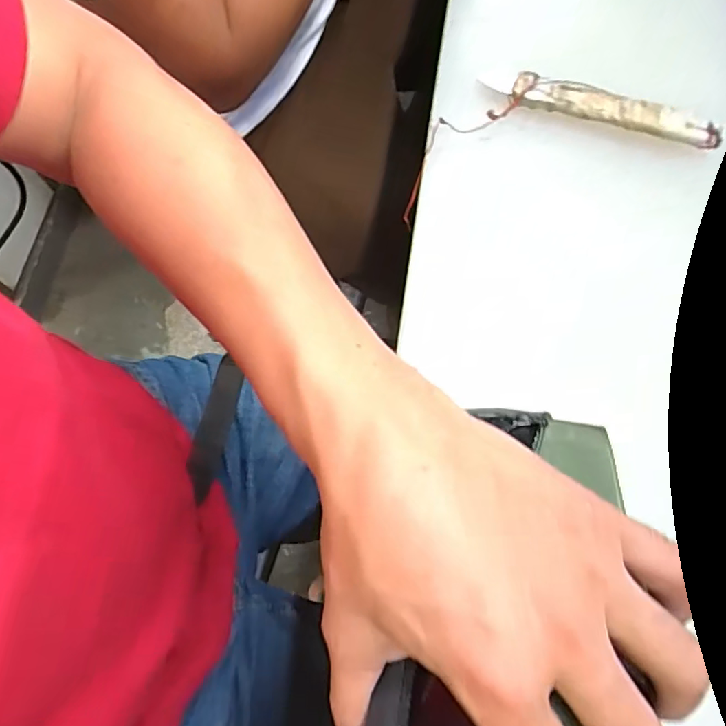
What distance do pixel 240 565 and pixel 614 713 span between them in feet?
1.095

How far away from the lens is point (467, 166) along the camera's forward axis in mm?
416

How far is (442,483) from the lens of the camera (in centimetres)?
19.1

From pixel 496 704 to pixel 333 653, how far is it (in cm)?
6.7

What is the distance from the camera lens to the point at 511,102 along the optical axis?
1.282 feet

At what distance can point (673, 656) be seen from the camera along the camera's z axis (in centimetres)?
18.4

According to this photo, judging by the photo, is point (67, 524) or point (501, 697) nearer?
point (501, 697)

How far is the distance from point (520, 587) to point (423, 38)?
2.008ft

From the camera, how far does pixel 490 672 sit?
0.557 feet

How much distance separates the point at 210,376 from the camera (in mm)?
498

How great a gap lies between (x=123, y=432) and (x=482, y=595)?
0.230 metres

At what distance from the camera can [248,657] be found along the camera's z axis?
0.445m

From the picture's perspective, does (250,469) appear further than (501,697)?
Yes

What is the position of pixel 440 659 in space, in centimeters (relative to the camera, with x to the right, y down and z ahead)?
(2.5, 9.5, 17.7)

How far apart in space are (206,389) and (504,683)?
14.62 inches

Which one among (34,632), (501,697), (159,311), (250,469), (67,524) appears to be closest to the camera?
(501,697)

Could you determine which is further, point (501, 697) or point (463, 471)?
point (463, 471)

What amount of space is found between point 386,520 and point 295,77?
507mm

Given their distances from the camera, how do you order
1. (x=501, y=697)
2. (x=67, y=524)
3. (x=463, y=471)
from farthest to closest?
(x=67, y=524) > (x=463, y=471) > (x=501, y=697)

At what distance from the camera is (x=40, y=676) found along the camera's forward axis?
23.1 cm

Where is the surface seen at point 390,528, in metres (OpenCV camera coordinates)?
(0.009, 0.056, 0.187)

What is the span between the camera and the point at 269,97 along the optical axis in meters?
0.539

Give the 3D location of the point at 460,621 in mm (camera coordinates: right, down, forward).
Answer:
(31, 82, 175)
